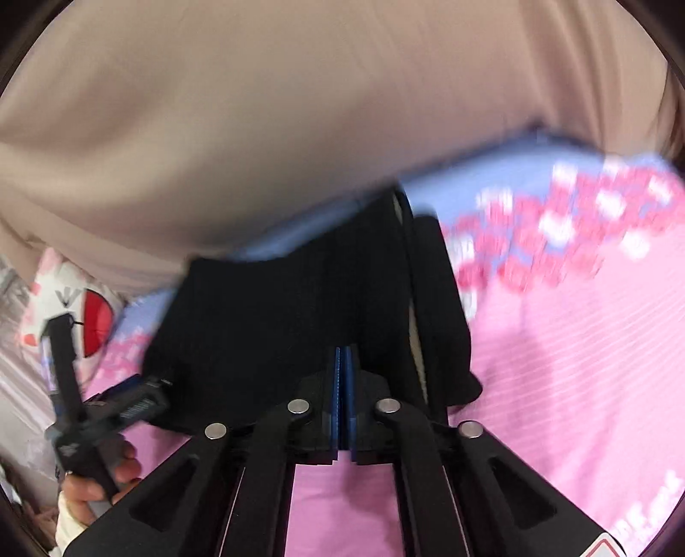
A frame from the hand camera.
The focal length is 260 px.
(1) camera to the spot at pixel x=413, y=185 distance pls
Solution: Looks like 32.8 cm.
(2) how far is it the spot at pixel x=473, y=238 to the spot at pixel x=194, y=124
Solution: It comes to 30.2 cm.
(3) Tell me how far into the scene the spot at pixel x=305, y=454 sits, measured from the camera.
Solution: I'd estimate 6.4 cm.
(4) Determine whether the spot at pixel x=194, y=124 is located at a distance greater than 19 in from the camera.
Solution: Nope
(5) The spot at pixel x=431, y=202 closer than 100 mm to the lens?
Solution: Nope
